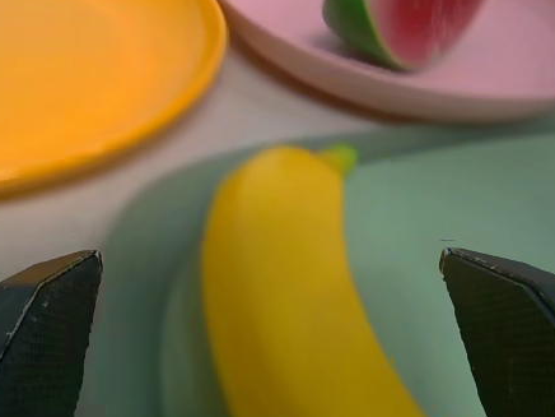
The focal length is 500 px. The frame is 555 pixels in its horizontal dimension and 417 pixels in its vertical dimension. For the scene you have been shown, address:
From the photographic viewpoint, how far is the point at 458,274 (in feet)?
0.327

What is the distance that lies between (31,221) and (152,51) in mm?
105

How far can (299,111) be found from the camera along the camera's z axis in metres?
0.214

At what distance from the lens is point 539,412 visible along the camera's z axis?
2.91 inches

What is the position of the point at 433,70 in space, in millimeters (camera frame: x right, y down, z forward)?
(72, -64, 243)

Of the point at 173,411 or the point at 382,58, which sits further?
the point at 382,58

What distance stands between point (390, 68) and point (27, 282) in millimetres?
196

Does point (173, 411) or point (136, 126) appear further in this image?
point (136, 126)

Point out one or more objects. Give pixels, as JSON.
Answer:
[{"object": "orange-yellow plate", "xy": [0, 56]}, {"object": "banana", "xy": [317, 361]}]

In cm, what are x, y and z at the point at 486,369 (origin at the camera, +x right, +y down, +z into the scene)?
(3.6, 2.8, 8.9)

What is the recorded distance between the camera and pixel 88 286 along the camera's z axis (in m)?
0.090

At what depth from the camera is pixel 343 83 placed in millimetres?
204

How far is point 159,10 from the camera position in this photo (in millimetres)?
237

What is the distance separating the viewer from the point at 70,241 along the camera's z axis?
0.147 metres

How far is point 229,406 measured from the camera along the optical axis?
10.7 centimetres

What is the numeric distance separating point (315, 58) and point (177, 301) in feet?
0.384

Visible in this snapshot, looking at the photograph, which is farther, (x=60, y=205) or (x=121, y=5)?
(x=121, y=5)

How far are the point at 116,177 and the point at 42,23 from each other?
0.119 m
